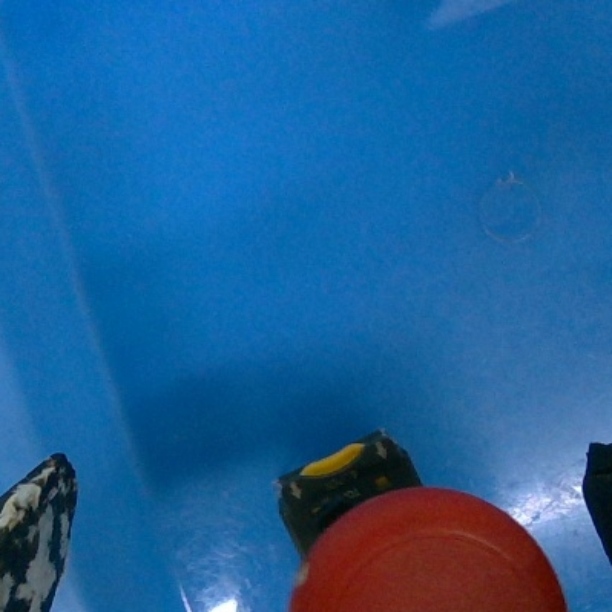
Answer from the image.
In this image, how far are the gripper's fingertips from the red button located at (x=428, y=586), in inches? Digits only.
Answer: 1.1
